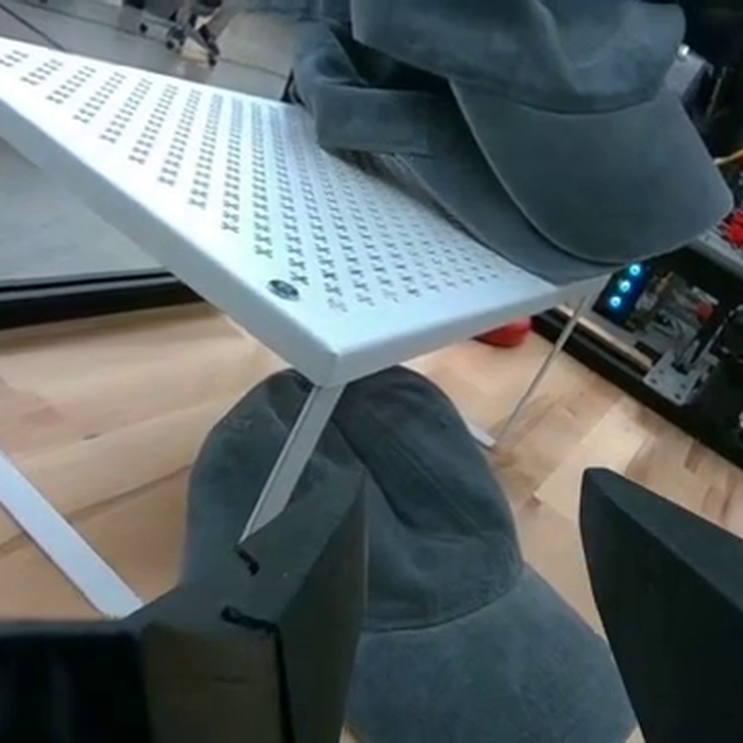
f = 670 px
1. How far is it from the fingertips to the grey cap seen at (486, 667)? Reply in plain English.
The separation between the fingertips and the grey cap seen at (486, 667) measures 17.5 centimetres.
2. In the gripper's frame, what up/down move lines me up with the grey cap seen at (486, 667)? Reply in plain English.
The gripper's vertical error to the grey cap seen at (486, 667), expressed in its own frame, is 13.8 centimetres down.
